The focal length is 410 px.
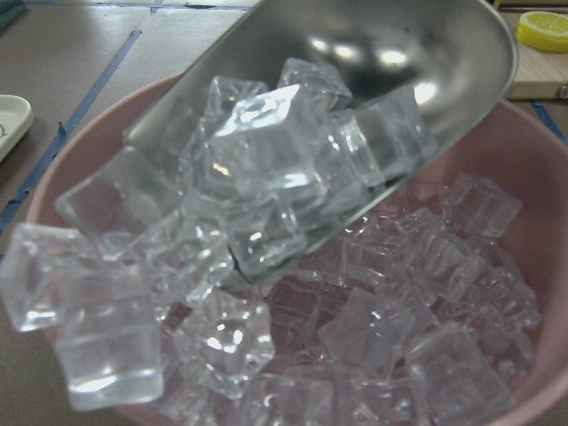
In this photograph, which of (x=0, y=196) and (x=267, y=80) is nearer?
(x=267, y=80)

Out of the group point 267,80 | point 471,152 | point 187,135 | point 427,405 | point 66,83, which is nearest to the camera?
point 427,405

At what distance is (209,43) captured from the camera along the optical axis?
447mm

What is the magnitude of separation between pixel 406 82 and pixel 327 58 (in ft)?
0.124

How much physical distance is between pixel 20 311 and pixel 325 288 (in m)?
0.132

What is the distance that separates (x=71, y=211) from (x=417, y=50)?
0.152m

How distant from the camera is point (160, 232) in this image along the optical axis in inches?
4.90

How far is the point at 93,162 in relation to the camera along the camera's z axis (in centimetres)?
17.9

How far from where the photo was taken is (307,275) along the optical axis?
0.210 m

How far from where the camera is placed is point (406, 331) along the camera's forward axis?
0.169 m

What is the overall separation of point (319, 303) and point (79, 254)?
112 millimetres

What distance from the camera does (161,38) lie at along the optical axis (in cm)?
45.3

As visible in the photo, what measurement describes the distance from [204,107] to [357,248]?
10.5 cm

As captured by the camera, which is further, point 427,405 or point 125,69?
point 125,69

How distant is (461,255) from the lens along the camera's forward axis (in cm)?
19.9

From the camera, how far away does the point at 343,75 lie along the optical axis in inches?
7.43

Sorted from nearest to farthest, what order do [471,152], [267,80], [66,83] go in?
1. [267,80]
2. [471,152]
3. [66,83]

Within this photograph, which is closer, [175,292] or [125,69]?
[175,292]

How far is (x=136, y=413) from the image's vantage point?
118 mm

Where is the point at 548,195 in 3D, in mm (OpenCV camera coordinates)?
(111, -8, 173)

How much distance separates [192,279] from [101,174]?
53 millimetres

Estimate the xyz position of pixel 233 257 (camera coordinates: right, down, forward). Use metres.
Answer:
(-0.015, 0.012, 0.120)

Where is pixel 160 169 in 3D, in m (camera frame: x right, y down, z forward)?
(-0.044, -0.016, 0.146)
